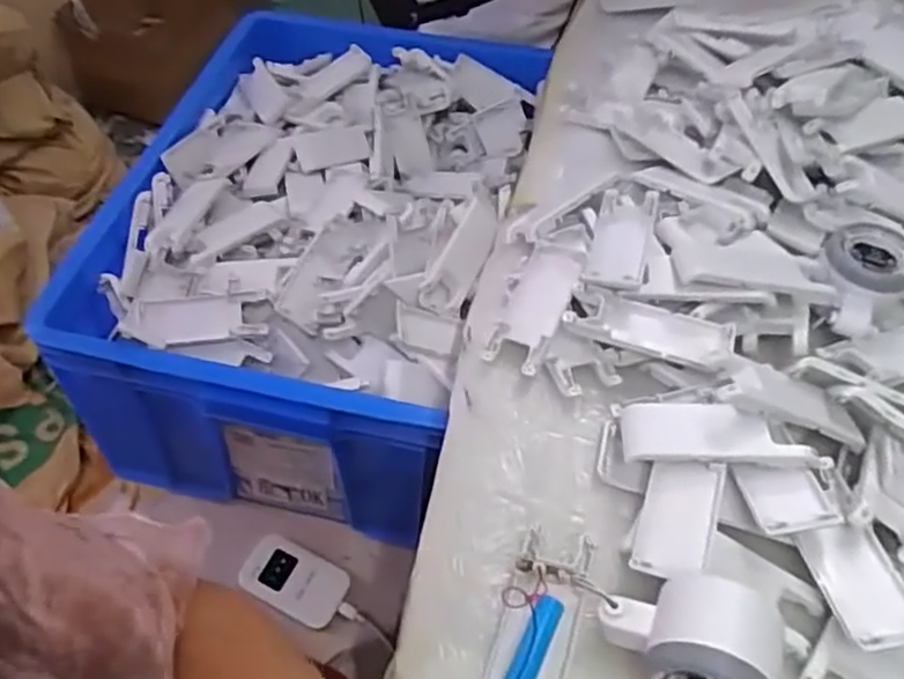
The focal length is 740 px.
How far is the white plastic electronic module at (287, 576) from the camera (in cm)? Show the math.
Edges: (249, 553), (340, 605)
Real span: about 9.7 cm
Span in the image = sqrt((340 - 249)^2 + (605 - 553)^2) = 105 px
Distance = focal length * real span / span in the image = 740 * 9.7 / 105 = 68.4 cm
